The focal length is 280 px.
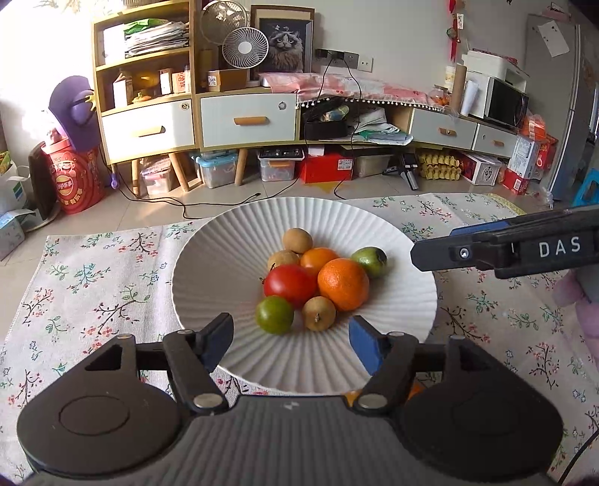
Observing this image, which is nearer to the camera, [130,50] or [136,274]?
[136,274]

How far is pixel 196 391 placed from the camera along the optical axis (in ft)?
0.201

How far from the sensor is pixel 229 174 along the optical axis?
3.666 ft

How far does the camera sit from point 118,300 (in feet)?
0.736

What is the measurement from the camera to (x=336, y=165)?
114.9cm

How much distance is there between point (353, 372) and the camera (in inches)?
6.13

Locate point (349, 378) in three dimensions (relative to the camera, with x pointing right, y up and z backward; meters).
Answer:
(0.034, -0.072, -0.150)

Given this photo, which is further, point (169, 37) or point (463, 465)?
point (169, 37)

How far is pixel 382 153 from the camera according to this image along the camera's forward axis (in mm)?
1182

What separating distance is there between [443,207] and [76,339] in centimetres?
48.8

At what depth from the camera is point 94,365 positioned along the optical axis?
6.6cm

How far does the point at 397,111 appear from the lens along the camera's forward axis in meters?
1.111

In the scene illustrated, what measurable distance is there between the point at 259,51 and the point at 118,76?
1.842 feet

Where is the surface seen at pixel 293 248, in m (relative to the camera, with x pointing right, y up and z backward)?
(0.002, 0.007, -0.249)

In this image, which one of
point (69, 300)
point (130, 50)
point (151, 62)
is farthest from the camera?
point (151, 62)

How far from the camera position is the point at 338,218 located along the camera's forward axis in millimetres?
283

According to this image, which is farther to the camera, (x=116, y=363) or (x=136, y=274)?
(x=136, y=274)

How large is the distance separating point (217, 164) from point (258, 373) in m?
1.051

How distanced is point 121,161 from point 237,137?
18.64 inches

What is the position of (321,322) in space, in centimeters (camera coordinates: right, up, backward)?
(2.2, -4.7, -19.6)

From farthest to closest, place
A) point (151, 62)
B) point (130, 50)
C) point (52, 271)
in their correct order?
point (151, 62)
point (130, 50)
point (52, 271)

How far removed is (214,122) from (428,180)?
3.529 feet
